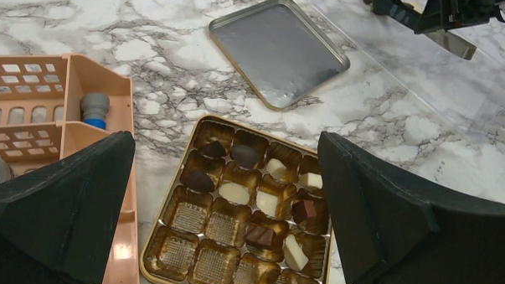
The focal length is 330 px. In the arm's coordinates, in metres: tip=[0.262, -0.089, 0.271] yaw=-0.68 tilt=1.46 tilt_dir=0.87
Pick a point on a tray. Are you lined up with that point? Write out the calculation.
Tray: pixel (197, 253)
Going straight down, the gripper lands at: (182, 237)
Gap right in the image: about 0.018 m
Gap up in the image: about -0.013 m
Image right, in the arm's axes = (cos(yaw), sin(yaw)) = (cos(-0.68), sin(-0.68)) = (0.778, -0.629)
Image up, in the arm's axes = (-sin(yaw), cos(yaw)) = (0.629, 0.778)
Move = gap right * image right + gap up * image up = 0.018 * (0.778, -0.629) + (-0.013) * (0.629, 0.778) = (0.006, -0.021) m
Target = tip + move = (0.262, -0.089) + (0.006, -0.021) = (0.268, -0.110) m
Length of the move = sqrt(0.006^2 + (-0.021)^2) = 0.022 m
Lined up (within 0.02 m)? 0.022 >= 0.02, so no
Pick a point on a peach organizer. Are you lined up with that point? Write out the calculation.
Peach organizer: pixel (23, 96)
Going straight down, the gripper lands at: (182, 237)
Gap right in the image: about -0.204 m
Gap up in the image: about 0.152 m
Image right, in the arm's axes = (cos(yaw), sin(yaw)) = (cos(-0.68), sin(-0.68)) = (0.778, -0.629)
Image up, in the arm's axes = (-sin(yaw), cos(yaw)) = (0.629, 0.778)
Move = gap right * image right + gap up * image up = -0.204 * (0.778, -0.629) + 0.152 * (0.629, 0.778) = (-0.063, 0.247) m
Target = tip + move = (0.262, -0.089) + (-0.063, 0.247) = (0.199, 0.158) m
Length of the move = sqrt((-0.063)^2 + 0.247^2) = 0.255 m
Lined up (within 0.02 m)? 0.255 >= 0.02, so no
